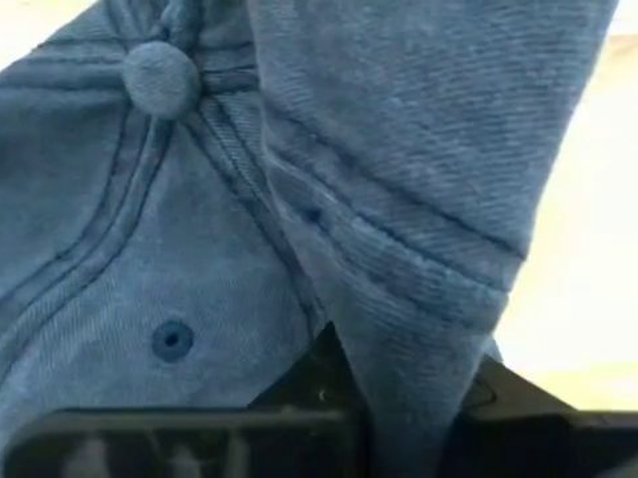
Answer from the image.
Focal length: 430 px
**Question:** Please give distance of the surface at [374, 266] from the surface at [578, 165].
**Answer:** About 8.1 centimetres.

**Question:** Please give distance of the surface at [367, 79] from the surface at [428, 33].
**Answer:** About 1.1 centimetres.

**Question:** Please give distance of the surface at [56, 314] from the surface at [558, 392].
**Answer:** About 15.8 centimetres.

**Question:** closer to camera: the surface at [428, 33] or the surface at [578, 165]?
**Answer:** The surface at [428, 33].

